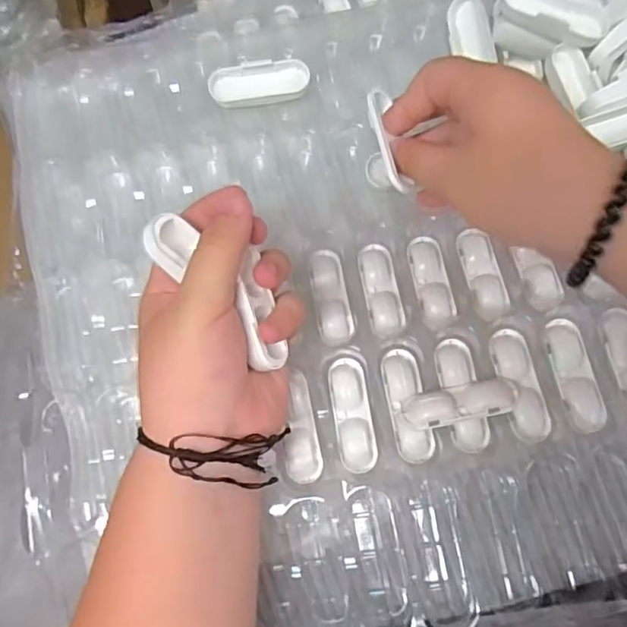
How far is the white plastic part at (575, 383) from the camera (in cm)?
32.2
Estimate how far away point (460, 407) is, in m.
0.31
